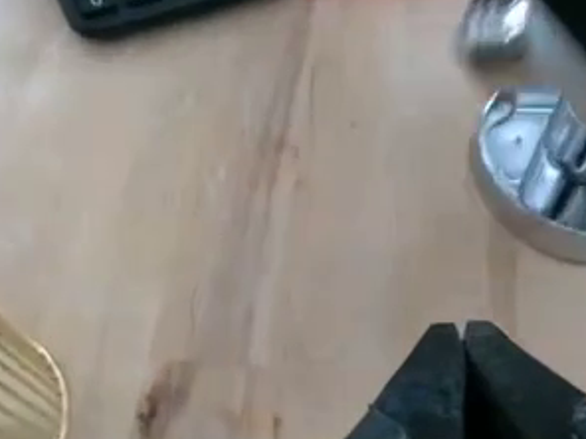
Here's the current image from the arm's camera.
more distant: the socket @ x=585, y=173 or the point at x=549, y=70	the socket @ x=585, y=173
